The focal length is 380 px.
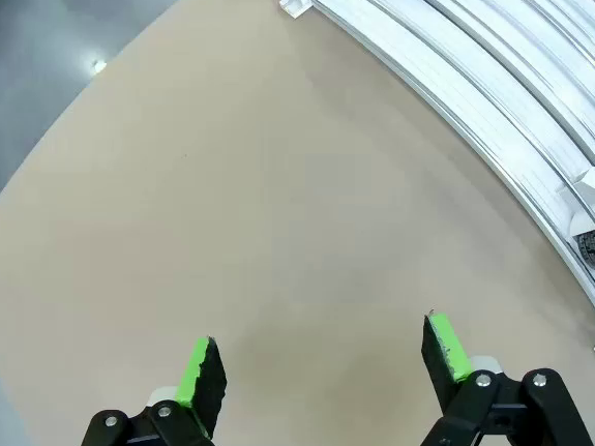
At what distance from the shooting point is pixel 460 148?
0.238 meters

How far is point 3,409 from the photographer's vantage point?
1.256m

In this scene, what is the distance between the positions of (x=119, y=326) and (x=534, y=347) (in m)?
0.312

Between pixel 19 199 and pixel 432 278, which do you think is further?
pixel 19 199

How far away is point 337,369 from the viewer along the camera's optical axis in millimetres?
237

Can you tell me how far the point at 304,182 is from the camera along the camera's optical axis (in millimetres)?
256

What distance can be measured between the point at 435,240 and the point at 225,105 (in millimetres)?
182

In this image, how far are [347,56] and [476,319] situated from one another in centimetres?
20.8

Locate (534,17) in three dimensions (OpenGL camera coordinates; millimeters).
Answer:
(196, 169, -231)

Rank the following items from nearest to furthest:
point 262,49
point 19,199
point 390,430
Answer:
point 390,430 → point 262,49 → point 19,199

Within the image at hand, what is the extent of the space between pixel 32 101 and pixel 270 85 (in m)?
1.852

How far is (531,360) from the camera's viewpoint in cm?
21.2

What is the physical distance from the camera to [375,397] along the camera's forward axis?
0.230m

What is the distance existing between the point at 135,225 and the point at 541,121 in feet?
1.042

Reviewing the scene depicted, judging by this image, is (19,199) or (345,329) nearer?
(345,329)

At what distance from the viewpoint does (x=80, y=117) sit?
0.304 metres

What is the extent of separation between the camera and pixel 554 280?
0.216m

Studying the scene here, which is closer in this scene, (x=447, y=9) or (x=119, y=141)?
(x=447, y=9)

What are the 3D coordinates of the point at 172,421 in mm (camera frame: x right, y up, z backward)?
(-35, -56, -91)

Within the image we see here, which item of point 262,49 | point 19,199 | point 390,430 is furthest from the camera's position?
point 19,199

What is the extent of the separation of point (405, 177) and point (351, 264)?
6.8cm

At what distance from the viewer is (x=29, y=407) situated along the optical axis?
11.21 inches

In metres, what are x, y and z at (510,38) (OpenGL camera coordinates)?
(0.166, 0.142, -0.234)
